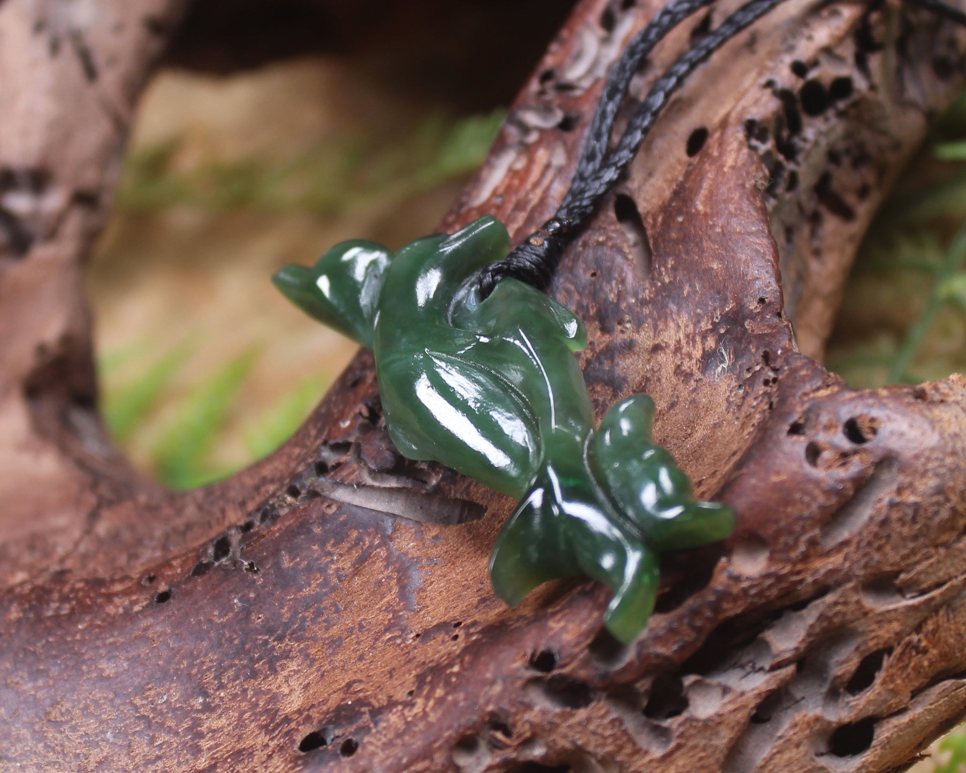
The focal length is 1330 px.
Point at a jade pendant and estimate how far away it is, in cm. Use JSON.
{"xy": [513, 414], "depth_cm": 9.9}
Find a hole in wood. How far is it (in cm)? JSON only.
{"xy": [633, 232], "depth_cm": 11.6}
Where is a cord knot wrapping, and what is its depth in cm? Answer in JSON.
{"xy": [530, 258], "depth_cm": 10.9}
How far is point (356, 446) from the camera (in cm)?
11.3
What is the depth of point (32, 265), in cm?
15.4
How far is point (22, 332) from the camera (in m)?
0.15
